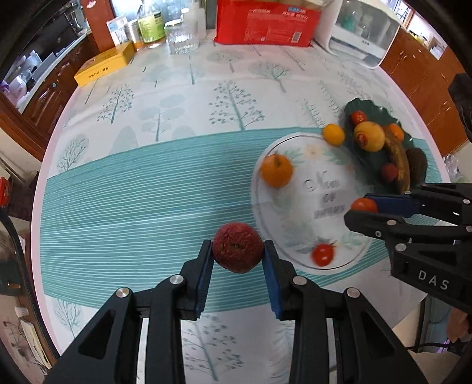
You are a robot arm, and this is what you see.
Between the yellow fruit at <369, 135> and the tomato at <323, 253>, the one lying at greater depth is the yellow fruit.
The span of the dark brown fruit at <238, 245> from edge to edge is 32mm.
A grasp on the orange at <276, 168> requires a jaw opening of about 37mm.
